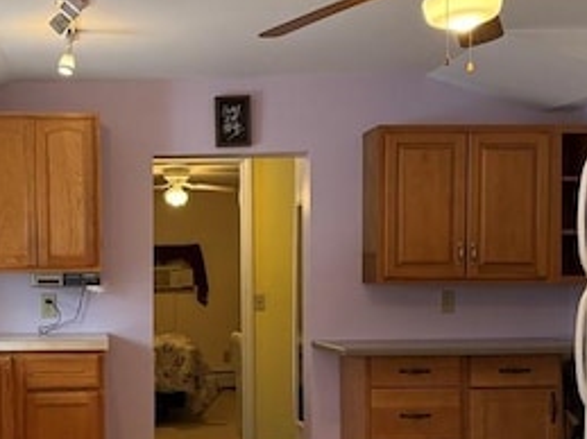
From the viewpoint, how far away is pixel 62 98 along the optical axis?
448cm

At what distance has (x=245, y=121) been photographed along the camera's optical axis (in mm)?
4645

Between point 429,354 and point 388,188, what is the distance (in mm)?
832

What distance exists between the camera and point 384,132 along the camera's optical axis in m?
4.49

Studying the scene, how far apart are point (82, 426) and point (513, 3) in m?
2.55

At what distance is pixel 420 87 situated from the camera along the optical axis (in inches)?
192

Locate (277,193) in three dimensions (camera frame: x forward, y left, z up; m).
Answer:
(5.98, 0.12, 0.17)

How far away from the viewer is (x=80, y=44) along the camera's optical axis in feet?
12.6

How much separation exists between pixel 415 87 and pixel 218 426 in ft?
12.5

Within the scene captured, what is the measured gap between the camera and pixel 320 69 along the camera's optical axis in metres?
4.65

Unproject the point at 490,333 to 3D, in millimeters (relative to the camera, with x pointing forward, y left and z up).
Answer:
(4861, -1021, -618)

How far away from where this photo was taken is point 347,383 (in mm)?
4491

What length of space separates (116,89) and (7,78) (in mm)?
572

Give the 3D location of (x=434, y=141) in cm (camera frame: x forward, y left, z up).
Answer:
(454, -67, 38)

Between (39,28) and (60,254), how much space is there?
1.11m

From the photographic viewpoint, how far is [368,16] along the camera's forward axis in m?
3.75

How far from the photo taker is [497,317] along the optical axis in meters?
4.89

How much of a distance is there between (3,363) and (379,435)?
1.82 meters
